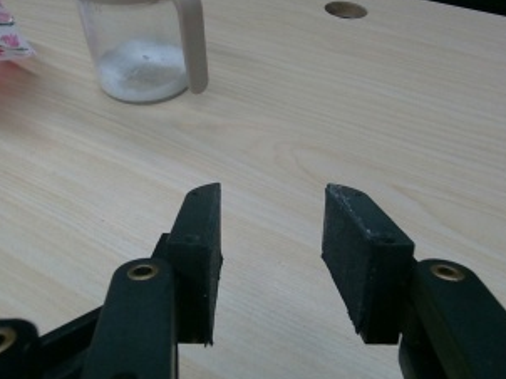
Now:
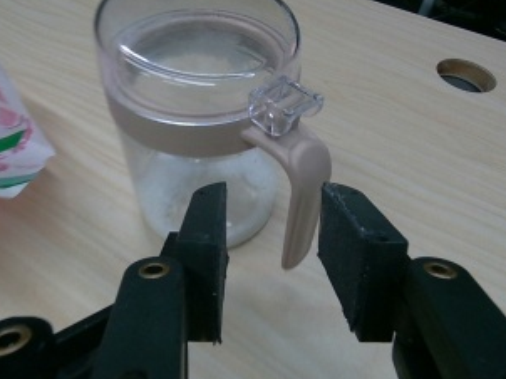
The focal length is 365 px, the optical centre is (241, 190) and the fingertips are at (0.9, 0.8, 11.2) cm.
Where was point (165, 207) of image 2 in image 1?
[117, 81]
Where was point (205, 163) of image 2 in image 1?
[132, 12]
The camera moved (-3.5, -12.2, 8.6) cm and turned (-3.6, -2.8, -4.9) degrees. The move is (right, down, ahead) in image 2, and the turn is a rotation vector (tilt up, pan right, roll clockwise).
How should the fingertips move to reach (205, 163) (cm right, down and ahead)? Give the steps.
Match in image 1: (132, 12)
Lens distortion: small
With the camera's turn undone = (132, 12) rotated by (3.6, 2.8, 4.9) degrees = (165, -23)
Parallax in y = -23 - 163 = -186 px
Pixels from centre = -23 - 190 = -213 px
Depth = (focal length * move down - pixels from centre * move ahead) / parallax = (365 * (-12.2) - (-213) * 8.6) / (-186) = (-4453 - (-1831.8)) / (-186) = -2621.2 / (-186) = 14.1 cm
Right of the camera = (x - centre x) * depth / focal length = (205 - 241) * 14.1 / 365 = -1.4 cm
Down from the camera = (y - centre y) * depth / focal length = (163 - 190) * 14.1 / 365 = -1.0 cm
From the fingertips = (right, down, depth) - fingertips = (-1.4, -1.0, 14.1) - (0.9, 0.8, 11.2) = (-2.3, -1.8, 2.9) cm
Would the fingertips close on that exact spot? no
